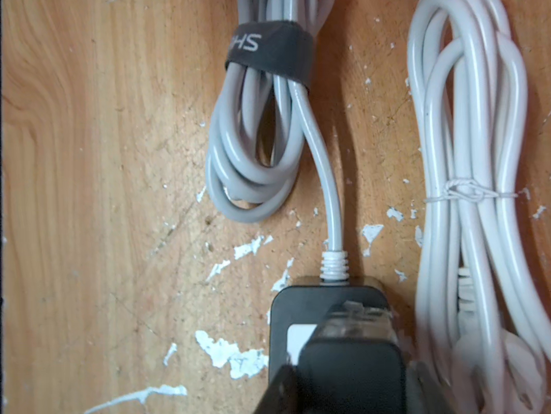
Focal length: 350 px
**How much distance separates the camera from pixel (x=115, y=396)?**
Approx. 19.4 cm.

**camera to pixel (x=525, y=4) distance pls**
Approx. 15.9 cm.

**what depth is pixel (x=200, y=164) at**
Approx. 19.5 cm.

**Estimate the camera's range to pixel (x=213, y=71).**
Approx. 19.9 cm.

